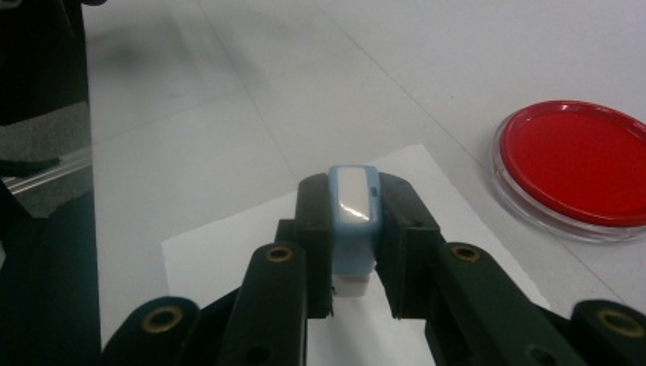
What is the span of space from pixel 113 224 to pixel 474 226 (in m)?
0.185

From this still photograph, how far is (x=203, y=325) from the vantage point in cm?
6.0

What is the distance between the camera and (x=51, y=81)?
1.066 metres

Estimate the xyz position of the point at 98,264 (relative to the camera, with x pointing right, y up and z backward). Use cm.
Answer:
(-11.1, -4.1, -16.3)

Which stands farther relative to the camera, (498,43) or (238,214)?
(498,43)

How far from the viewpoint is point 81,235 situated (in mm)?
256

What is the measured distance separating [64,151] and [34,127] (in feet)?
0.749

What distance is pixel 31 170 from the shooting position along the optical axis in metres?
1.080

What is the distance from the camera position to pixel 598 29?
23.7 cm

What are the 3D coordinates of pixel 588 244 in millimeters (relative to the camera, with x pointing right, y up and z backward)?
(119, -28, -147)

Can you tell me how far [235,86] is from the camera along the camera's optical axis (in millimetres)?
237

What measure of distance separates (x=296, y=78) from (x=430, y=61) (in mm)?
96

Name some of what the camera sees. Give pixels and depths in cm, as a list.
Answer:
- stamp (354, 221): 8.8 cm
- paper (229, 252): 16.1 cm

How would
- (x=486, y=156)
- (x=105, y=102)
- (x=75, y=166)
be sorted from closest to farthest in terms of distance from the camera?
(x=486, y=156)
(x=105, y=102)
(x=75, y=166)

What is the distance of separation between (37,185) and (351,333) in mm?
1311

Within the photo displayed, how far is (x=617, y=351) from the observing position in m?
0.050

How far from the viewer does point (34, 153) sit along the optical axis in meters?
1.142

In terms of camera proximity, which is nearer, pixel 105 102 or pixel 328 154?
pixel 328 154
